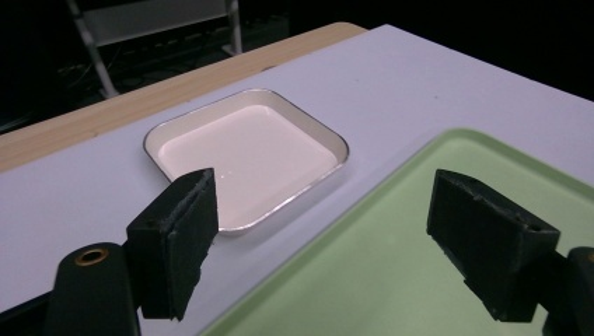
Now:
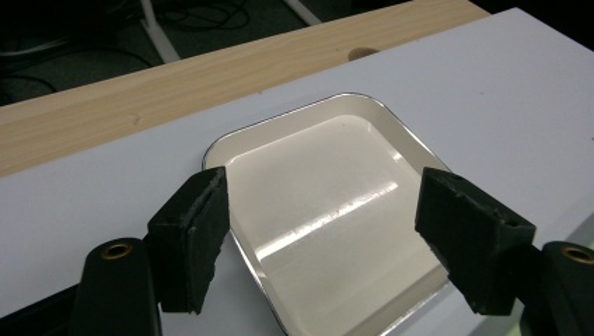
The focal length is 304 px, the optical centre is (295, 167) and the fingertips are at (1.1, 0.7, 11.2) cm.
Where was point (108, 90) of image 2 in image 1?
[71, 119]
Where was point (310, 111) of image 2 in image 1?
[224, 103]
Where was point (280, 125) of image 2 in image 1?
[202, 115]
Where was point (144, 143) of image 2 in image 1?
[100, 143]
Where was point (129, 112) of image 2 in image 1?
[89, 131]
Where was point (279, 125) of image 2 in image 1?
[201, 115]
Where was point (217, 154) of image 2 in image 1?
[154, 140]
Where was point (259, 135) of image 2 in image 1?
[186, 123]
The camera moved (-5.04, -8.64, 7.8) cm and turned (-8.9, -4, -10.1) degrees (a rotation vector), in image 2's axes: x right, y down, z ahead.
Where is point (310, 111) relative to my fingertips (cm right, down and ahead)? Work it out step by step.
Same point in image 1: (224, 103)
Lens distortion: small
Corrected for the turn = (224, 103) rotated by (8.9, 4, 10.1) degrees = (260, 43)
Disparity in y = 43 - 111 = -68 px
Pixels from centre = 43 - 167 = -124 px
Depth = (focal length * move down - pixels from centre * move ahead) / disparity = (304 * (-8.64) - (-124) * 7.8) / (-68) = (-2626.56 - (-967.2)) / (-68) = -1659.36 / (-68) = 24.4 cm
Right of the camera = (x - centre x) * depth / focal length = (310 - 295) * 24.4 / 304 = 1.2 cm
Down from the camera = (y - centre y) * depth / focal length = (111 - 167) * 24.4 / 304 = -4.5 cm
From the fingertips = (right, down, depth) - fingertips = (1.2, -4.5, 24.4) - (1.1, 0.7, 11.2) = (0.1, -5.2, 13.2) cm
Between the fingers? no
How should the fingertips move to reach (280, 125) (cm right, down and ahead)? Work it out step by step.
Same point in image 1: (202, 115)
Lens distortion: small
Corrected for the turn = (202, 115) rotated by (8.9, 4, 10.1) degrees = (236, 52)
Disparity in y = 52 - 125 = -73 px
Pixels from centre = 52 - 167 = -115 px
Depth = (focal length * move down - pixels from centre * move ahead) / disparity = (304 * (-8.64) - (-115) * 7.8) / (-73) = (-2626.56 - (-897)) / (-73) = -1729.56 / (-73) = 23.7 cm
Right of the camera = (x - centre x) * depth / focal length = (280 - 295) * 23.7 / 304 = -1.2 cm
Down from the camera = (y - centre y) * depth / focal length = (125 - 167) * 23.7 / 304 = -3.3 cm
From the fingertips = (right, down, depth) - fingertips = (-1.2, -3.3, 23.7) - (1.1, 0.7, 11.2) = (-2.3, -4.0, 12.5) cm
Between the fingers? no
